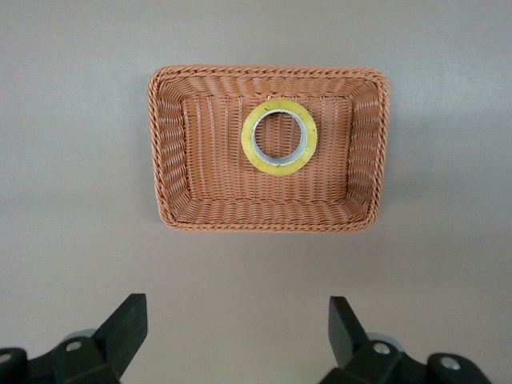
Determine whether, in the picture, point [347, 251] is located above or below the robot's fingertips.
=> above
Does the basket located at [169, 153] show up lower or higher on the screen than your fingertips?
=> higher
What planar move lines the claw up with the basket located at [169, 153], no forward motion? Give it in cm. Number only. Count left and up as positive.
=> 13.1, 10.0
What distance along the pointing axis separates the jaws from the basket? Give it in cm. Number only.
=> 33.5
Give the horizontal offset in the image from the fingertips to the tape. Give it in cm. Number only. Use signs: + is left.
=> -4.4
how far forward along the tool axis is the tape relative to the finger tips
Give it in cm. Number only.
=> 36.4
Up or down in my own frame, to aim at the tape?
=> up
